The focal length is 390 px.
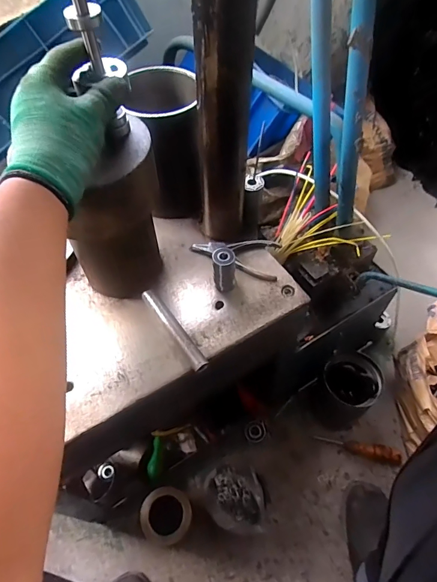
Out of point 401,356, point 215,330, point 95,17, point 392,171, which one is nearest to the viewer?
point 95,17

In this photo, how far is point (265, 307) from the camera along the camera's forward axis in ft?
1.811

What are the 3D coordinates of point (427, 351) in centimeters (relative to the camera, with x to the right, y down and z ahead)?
(44.2, 12.7, 81.3)

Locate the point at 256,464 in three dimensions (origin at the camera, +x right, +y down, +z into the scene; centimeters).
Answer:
(8.1, 37.4, 83.3)

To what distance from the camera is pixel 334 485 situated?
2.667ft

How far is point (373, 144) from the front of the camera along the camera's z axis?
1.246 m

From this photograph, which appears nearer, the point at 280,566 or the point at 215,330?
the point at 215,330

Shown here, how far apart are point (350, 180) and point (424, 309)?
19.93 inches

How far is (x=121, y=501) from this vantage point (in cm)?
76.4

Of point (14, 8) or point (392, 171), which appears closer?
point (14, 8)

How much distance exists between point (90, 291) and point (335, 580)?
69.2 centimetres

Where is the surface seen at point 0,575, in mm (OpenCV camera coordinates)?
(-99, 129, 175)

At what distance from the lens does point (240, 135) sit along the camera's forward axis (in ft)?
1.621

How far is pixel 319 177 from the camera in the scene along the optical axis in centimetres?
64.3

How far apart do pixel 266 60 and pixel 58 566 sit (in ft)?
4.274

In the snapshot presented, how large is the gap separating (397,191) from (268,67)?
617 mm

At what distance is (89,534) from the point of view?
765mm

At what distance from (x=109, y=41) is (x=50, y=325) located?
1.743ft

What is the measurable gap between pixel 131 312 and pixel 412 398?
616 millimetres

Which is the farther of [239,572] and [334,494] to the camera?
[334,494]

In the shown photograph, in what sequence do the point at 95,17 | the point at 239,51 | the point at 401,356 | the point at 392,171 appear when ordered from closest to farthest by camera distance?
the point at 95,17 < the point at 239,51 < the point at 401,356 < the point at 392,171

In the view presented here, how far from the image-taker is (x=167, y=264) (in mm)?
596

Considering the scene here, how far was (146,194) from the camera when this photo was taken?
420mm
